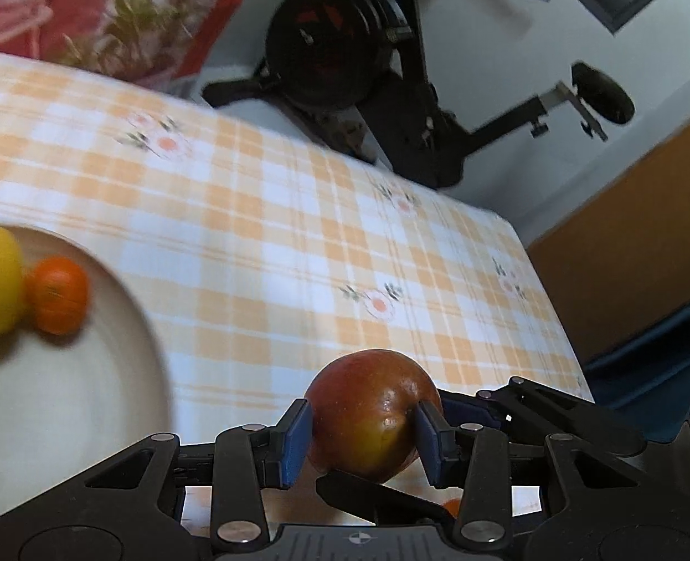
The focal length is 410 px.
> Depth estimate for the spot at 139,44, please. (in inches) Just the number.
25.0
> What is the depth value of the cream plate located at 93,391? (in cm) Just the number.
18.3
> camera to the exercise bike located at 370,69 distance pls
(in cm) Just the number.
115.2
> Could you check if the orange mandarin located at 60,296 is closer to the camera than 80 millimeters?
No.
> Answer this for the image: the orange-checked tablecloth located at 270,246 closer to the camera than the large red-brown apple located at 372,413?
No.
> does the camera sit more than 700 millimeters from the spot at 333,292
No.
